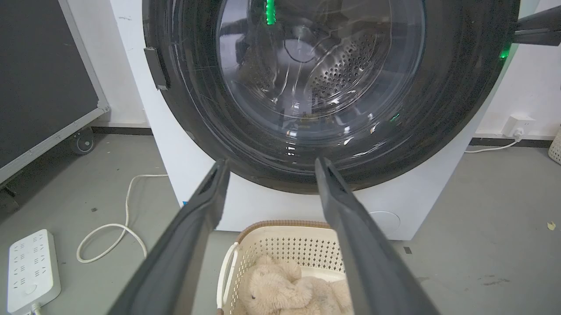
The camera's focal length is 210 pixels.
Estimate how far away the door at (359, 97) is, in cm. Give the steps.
Actual span ≈ 47.3 cm
Edges: (165, 97), (481, 97)
Span in pixels = 481 - 165 = 316 px
Distance = focal length × actual span / span in pixels = 210 × 47.3 / 316 = 31.4 cm
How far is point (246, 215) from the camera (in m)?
0.542
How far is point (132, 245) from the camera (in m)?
0.598
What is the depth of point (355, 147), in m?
0.376
